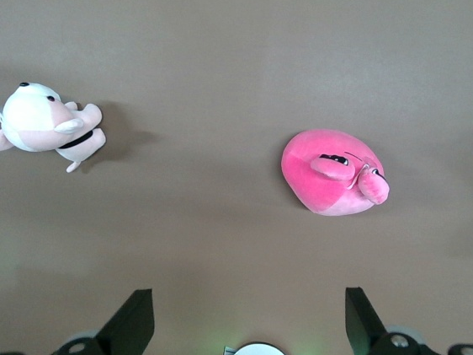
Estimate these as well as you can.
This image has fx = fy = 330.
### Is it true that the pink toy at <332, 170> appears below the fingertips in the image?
no

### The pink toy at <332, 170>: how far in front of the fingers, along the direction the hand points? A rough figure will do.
31cm

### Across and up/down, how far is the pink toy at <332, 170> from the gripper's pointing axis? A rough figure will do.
10cm to the right, 3cm up

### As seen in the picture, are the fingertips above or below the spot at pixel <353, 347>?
above

